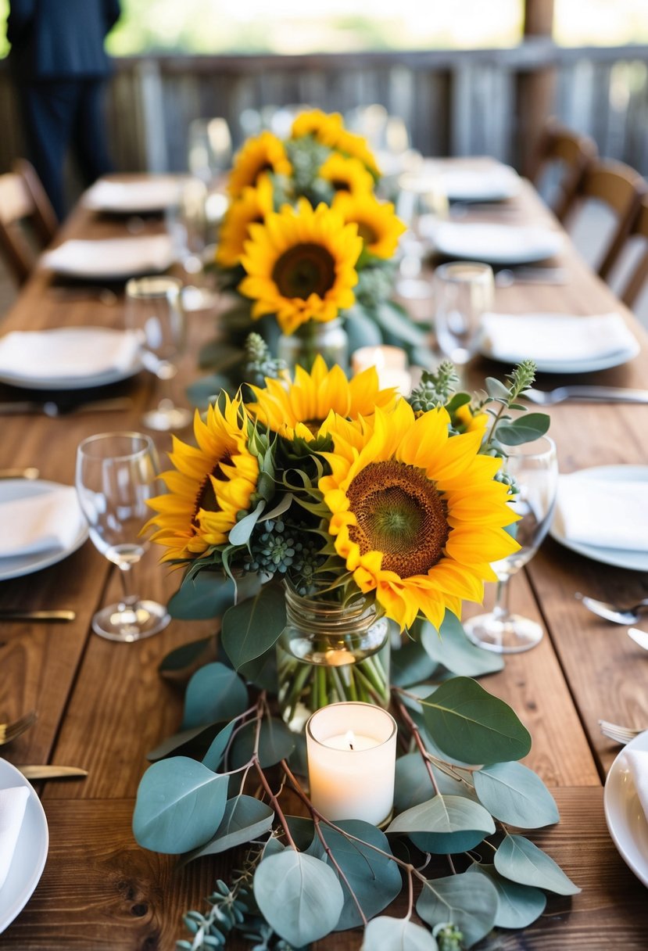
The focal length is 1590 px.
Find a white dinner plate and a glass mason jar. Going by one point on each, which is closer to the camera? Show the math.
White dinner plate: at (111, 256), depth ≈ 267.5 cm
Glass mason jar: at (331, 656), depth ≈ 134.3 cm
Compare the depths: 134.3 < 267.5
Answer: glass mason jar
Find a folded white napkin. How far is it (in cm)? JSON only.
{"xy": [554, 335], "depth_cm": 217.5}
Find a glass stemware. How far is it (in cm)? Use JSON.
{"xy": [528, 536], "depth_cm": 150.0}
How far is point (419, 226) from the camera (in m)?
2.56
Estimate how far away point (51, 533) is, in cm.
165.7
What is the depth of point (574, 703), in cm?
144.7
